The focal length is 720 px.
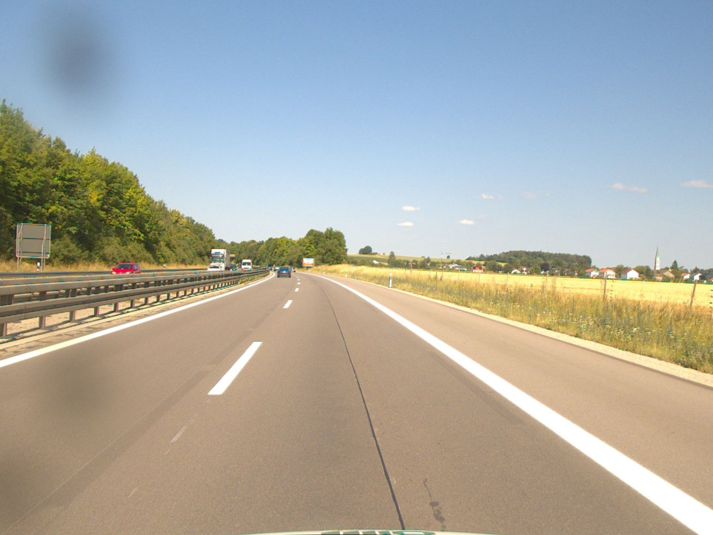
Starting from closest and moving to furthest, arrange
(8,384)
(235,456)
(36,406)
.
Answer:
(235,456) → (36,406) → (8,384)

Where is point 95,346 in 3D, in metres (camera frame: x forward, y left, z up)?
(13.09, 4.78, -1.38)

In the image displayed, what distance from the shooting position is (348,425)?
22.8ft

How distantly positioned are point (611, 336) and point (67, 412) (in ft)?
40.8

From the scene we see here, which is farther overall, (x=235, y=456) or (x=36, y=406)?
(x=36, y=406)

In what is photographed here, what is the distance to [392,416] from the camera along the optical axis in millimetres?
7323

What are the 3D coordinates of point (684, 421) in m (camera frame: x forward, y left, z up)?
(7.25, -3.27, -1.47)

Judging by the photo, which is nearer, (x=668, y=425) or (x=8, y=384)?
(x=668, y=425)

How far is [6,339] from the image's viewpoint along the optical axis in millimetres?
13698

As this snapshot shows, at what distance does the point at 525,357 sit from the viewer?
1221cm

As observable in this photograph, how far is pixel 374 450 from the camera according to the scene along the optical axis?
19.7 ft

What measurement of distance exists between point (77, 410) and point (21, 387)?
176 cm

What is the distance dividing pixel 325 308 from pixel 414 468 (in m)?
19.8

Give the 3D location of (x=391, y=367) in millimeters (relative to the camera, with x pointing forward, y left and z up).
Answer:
(10867, -529, -1433)

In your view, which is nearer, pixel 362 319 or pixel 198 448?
pixel 198 448

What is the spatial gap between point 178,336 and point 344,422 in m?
8.84

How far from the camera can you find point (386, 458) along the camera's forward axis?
5.78 m

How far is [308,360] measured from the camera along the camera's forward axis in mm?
11561

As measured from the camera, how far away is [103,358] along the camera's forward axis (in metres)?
11.5

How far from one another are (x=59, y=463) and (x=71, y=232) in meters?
78.3

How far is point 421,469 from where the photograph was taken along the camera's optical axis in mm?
5431

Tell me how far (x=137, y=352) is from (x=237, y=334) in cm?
354

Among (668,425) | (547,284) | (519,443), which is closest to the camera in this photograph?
(519,443)
